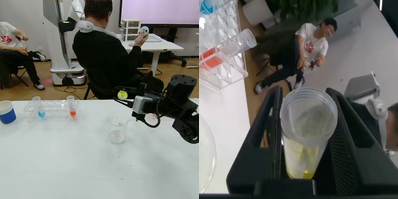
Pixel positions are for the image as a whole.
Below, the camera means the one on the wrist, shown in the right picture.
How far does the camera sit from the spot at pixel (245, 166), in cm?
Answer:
7.4cm
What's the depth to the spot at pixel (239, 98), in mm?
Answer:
424mm
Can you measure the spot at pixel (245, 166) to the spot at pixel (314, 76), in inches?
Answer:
138.9in
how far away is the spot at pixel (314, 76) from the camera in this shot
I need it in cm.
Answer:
355.5cm
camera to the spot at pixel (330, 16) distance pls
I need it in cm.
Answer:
308.6cm
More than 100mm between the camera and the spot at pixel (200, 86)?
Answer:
yes
